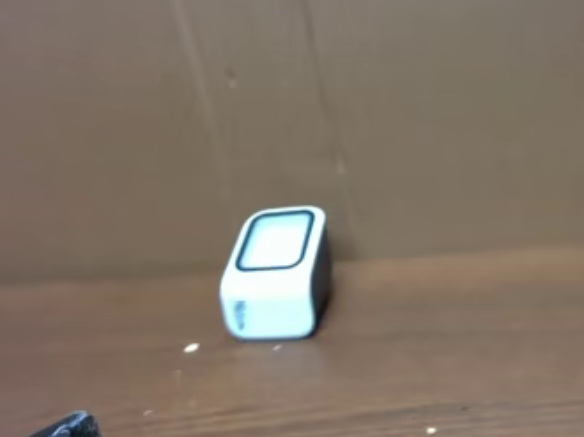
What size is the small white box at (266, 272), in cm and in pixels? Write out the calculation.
True span ~ 10.2 cm
Edge pixels: (223, 272), (330, 272)
Apparent span = 330 - 223 = 107 px
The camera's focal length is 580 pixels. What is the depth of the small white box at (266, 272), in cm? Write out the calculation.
Depth = focal length * true span / apparent span = 580 * 10.2 / 107 = 55.3 cm
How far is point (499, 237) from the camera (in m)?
0.65
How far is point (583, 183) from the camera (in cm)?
60.6
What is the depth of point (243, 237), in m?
0.58
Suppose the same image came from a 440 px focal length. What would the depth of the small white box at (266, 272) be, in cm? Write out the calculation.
Depth = focal length * true span / apparent span = 440 * 10.2 / 107 = 41.9 cm
